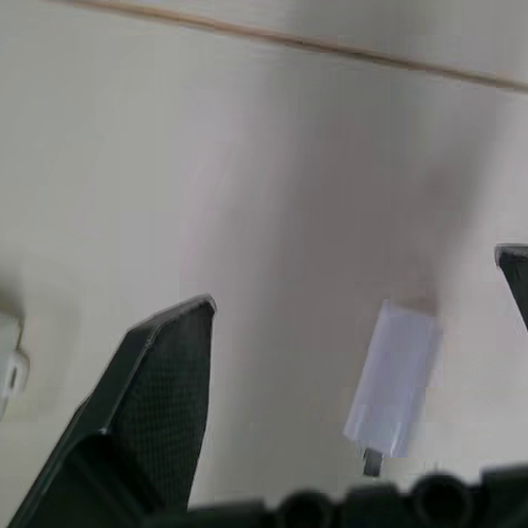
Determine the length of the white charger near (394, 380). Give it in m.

Along its longest axis, the white charger near (394, 380) measures 0.062 m.

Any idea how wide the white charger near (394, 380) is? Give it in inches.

The true width of the white charger near (394, 380) is 0.9 in.

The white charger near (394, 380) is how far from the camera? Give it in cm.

In camera coordinates, the white charger near (394, 380) has a depth of 14.9 cm.

